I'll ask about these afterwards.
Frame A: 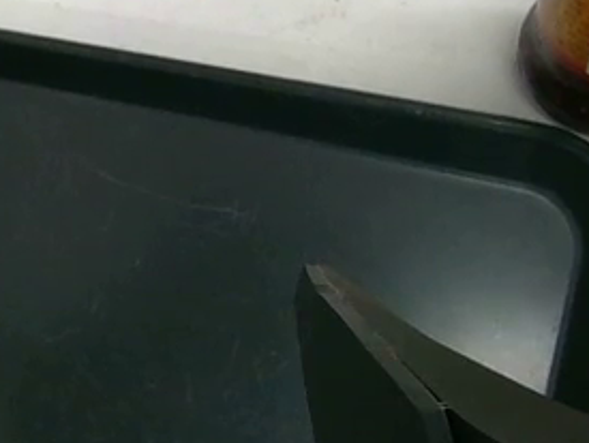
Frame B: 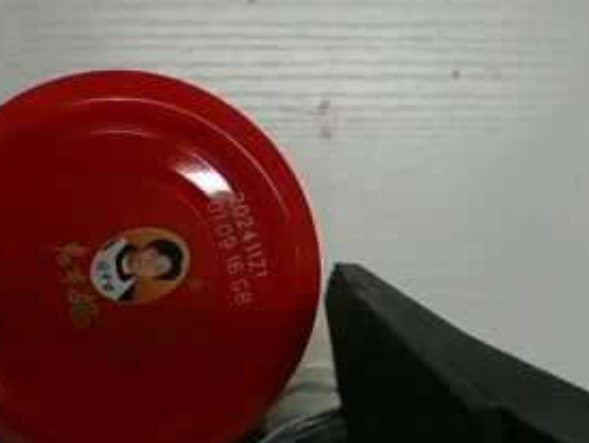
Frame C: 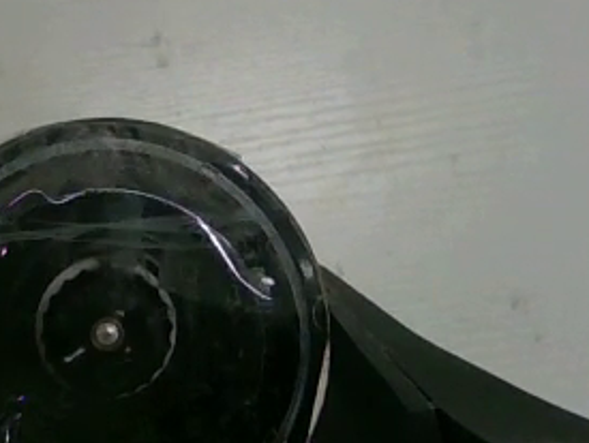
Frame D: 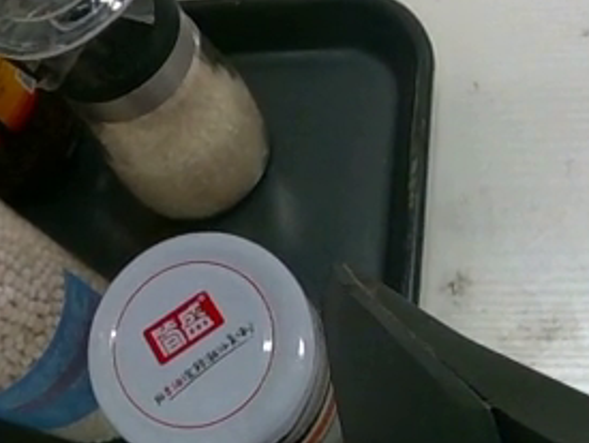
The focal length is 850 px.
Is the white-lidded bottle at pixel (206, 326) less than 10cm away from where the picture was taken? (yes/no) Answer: no
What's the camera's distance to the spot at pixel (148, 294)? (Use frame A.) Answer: ~33.9cm
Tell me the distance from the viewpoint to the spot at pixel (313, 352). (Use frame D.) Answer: ~21.8cm
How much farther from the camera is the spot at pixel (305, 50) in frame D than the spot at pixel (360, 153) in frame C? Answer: 7.1cm
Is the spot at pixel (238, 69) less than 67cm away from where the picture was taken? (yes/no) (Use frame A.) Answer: yes
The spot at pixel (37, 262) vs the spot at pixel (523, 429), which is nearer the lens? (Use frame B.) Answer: the spot at pixel (523, 429)
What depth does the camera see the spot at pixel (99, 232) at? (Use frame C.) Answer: ~12.1cm
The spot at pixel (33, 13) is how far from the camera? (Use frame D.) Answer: ~22.8cm
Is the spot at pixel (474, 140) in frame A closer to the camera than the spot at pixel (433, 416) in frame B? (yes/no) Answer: no
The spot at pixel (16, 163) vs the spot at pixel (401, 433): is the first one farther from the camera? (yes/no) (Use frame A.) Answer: yes
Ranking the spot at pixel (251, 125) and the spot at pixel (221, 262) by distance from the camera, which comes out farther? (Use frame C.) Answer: the spot at pixel (251, 125)
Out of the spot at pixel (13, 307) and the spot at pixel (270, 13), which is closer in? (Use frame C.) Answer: the spot at pixel (13, 307)
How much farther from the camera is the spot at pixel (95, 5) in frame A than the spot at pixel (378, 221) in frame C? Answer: 10.3cm
